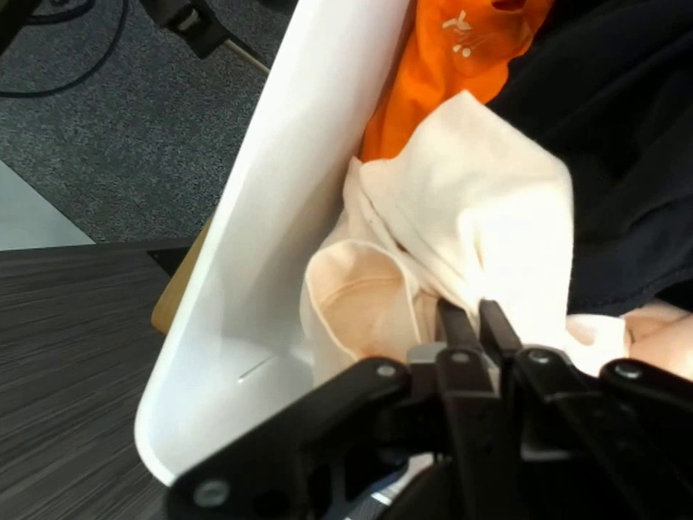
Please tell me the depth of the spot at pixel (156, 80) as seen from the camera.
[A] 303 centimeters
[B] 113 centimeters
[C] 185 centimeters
B
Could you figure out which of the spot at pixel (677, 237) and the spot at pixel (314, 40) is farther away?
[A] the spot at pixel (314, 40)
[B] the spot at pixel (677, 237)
A
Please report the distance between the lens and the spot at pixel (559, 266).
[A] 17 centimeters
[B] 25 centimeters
A
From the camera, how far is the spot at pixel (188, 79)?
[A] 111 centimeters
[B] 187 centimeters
A
